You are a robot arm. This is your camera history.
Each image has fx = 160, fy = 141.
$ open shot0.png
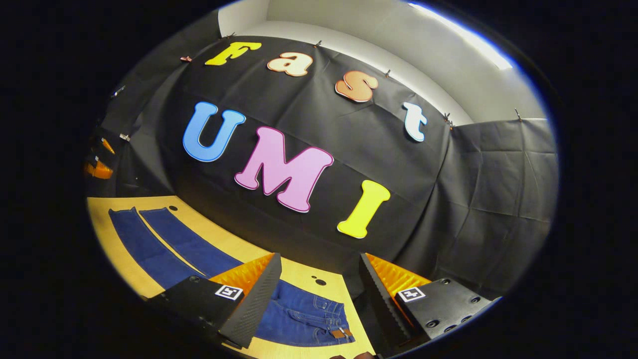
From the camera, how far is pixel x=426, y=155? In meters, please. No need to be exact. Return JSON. {"value_m": 0.76}
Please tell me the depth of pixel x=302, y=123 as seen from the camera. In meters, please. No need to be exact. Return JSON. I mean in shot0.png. {"value_m": 0.68}
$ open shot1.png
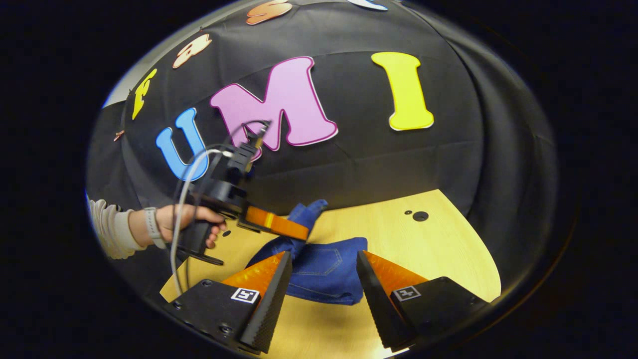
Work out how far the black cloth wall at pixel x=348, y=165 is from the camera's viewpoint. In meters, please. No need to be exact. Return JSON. {"value_m": 0.47}
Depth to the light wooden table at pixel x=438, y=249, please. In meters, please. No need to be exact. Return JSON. {"value_m": 0.33}
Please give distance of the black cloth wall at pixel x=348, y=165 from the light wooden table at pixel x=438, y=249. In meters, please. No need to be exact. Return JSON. {"value_m": 0.40}
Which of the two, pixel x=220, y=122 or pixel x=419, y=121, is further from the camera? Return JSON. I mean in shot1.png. {"value": "pixel x=220, y=122"}
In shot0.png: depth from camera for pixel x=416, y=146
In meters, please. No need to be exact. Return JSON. {"value_m": 0.76}
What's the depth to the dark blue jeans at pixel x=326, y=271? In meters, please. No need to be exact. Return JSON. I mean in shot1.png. {"value_m": 0.35}
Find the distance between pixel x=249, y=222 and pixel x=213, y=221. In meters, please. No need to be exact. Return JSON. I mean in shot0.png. {"value_m": 0.22}
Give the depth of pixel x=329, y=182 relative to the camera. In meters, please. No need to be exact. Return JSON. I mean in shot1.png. {"value_m": 0.52}
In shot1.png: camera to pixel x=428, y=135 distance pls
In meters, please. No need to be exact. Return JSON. {"value_m": 0.38}
